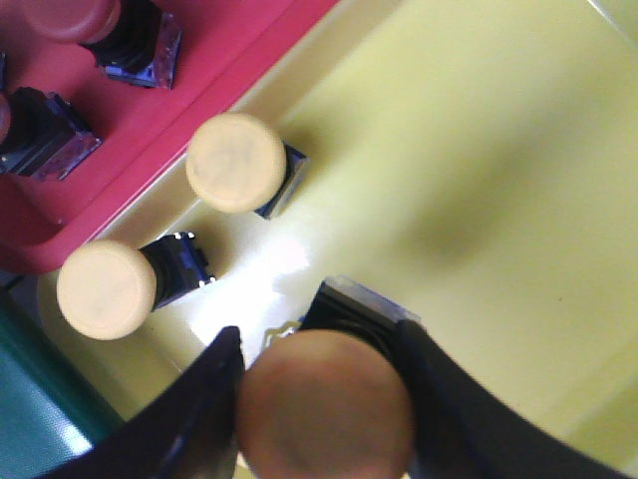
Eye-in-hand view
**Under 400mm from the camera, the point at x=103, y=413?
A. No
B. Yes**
B. Yes

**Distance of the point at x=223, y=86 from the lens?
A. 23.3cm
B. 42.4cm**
A. 23.3cm

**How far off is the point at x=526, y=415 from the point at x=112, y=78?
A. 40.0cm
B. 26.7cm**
B. 26.7cm

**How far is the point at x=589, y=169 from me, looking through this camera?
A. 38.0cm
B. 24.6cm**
B. 24.6cm

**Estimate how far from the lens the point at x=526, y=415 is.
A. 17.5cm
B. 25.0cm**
B. 25.0cm

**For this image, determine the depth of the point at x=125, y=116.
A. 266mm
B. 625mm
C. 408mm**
A. 266mm

